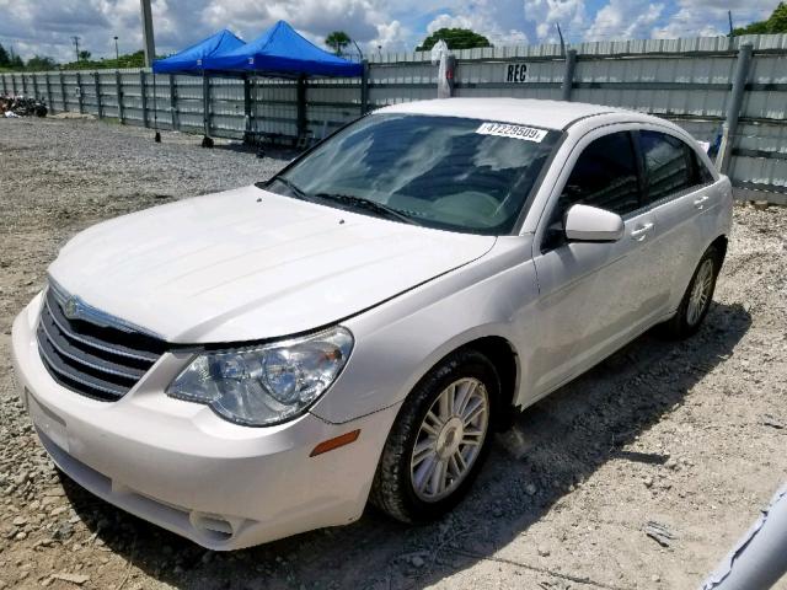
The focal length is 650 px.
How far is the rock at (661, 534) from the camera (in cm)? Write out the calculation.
Edge pixels: (645, 524), (672, 543)
Physical size ≈ 13.7 cm
Size in the image = sqrt((672 - 645)^2 + (543 - 524)^2) = 33 px
Depth = focal length * physical size / size in the image = 650 * 13.7 / 33 = 269.8 cm
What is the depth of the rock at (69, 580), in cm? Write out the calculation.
Edge pixels: (50, 575), (88, 581)
Physical size ≈ 13.2 cm
Size in the image = sqrt((88 - 50)^2 + (581 - 575)^2) = 38 px
Depth = focal length * physical size / size in the image = 650 * 13.2 / 38 = 225.8 cm
